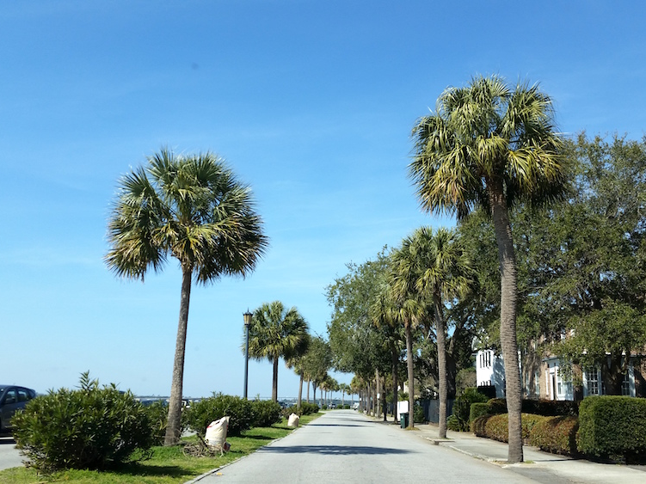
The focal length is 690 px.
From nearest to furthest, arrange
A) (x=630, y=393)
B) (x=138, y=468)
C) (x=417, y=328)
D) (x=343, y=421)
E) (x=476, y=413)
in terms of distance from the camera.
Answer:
(x=138, y=468) → (x=476, y=413) → (x=630, y=393) → (x=417, y=328) → (x=343, y=421)

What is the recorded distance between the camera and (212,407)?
2452cm

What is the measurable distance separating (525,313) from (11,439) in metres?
18.9

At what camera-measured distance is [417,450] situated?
77.2ft

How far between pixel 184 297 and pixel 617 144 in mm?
16232

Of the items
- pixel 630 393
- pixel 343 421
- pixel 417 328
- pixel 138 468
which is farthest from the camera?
pixel 343 421

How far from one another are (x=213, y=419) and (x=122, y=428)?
38.3 ft

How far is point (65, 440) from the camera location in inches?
481

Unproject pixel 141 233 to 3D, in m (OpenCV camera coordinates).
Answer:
(-4.96, -0.24, 19.02)

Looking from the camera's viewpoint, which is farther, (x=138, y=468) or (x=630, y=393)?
(x=630, y=393)

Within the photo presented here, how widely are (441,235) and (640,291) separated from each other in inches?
413

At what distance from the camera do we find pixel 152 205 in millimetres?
19440

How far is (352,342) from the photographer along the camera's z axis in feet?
162

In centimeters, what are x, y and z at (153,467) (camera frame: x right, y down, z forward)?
(-360, 480, 1479)

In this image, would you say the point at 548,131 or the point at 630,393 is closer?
the point at 548,131

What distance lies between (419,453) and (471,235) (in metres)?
9.54

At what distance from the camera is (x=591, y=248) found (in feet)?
74.9

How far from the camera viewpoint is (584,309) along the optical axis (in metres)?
24.2

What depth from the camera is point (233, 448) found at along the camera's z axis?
2124 cm

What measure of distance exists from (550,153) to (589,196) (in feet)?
24.4

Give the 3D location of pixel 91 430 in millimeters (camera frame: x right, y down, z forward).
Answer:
(-4103, 3344, 12371)

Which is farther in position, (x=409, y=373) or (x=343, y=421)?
(x=343, y=421)

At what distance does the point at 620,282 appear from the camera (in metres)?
23.0
